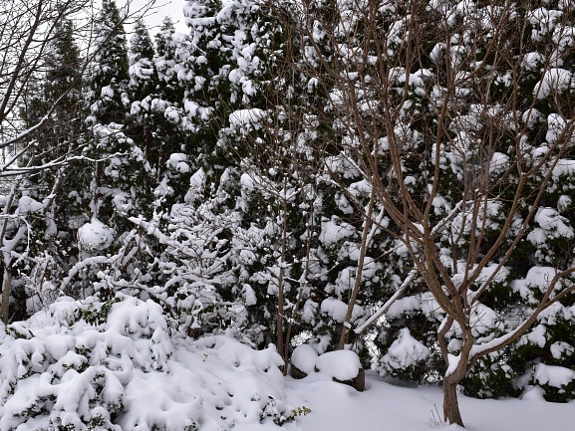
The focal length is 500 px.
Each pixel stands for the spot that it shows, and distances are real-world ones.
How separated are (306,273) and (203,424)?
124 inches

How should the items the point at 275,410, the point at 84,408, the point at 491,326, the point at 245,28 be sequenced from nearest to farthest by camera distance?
the point at 84,408 → the point at 275,410 → the point at 491,326 → the point at 245,28

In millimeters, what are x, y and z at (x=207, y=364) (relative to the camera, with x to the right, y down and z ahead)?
(-903, 1690, 5583)

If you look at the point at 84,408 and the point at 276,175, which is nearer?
the point at 84,408

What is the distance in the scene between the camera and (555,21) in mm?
5704

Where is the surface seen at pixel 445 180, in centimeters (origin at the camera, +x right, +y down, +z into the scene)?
(230, -51, 738)

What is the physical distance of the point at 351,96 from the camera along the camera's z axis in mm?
4346

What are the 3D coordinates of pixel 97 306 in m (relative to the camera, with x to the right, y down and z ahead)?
(-2.05, 0.98, 5.28)

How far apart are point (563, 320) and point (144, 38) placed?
28.0 feet

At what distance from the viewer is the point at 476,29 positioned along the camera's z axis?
15.1 ft

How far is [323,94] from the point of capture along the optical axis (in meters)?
7.67

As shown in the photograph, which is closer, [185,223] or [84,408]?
[84,408]

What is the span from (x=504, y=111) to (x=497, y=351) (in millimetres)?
3285

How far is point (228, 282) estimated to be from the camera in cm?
789

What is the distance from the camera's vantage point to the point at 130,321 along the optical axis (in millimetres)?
5053

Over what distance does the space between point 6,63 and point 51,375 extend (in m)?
3.23

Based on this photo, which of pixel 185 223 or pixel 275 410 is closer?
pixel 275 410

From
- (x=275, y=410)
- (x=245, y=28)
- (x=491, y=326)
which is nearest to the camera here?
(x=275, y=410)

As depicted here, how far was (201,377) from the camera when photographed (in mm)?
5184

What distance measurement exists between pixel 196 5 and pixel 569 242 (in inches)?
283

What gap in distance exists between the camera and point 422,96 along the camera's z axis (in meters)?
7.35

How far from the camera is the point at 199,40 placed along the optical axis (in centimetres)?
912

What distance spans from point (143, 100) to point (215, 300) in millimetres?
4555
